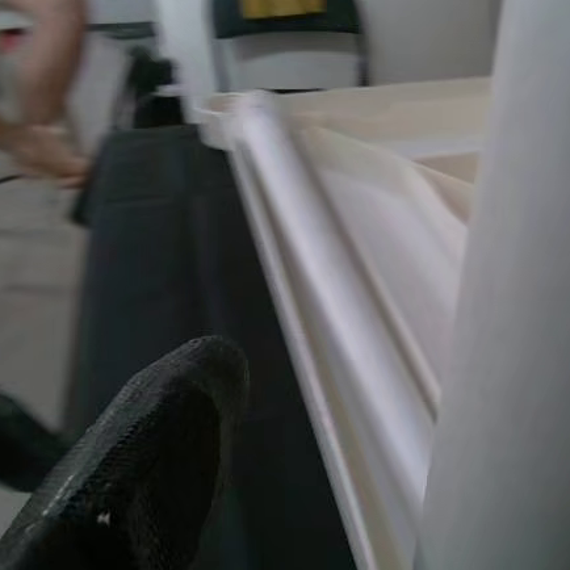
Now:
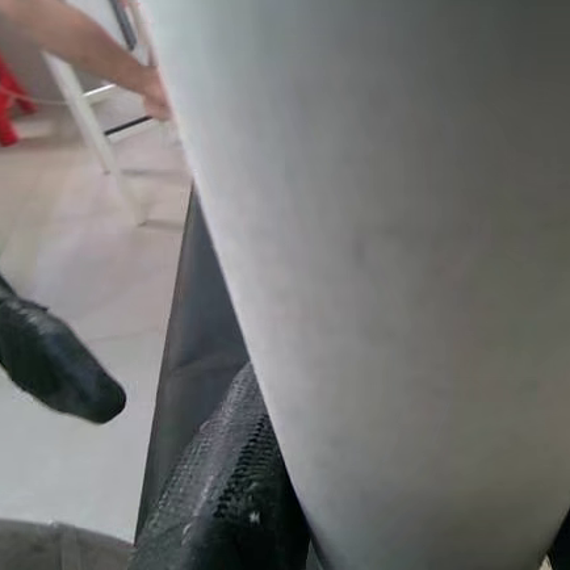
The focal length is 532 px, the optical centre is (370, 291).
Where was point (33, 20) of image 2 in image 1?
out of view
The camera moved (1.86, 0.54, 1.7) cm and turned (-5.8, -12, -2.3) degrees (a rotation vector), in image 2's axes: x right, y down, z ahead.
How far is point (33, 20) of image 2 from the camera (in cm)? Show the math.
In image 1: out of view, so can't triangulate
Depth ~ 105.7 cm
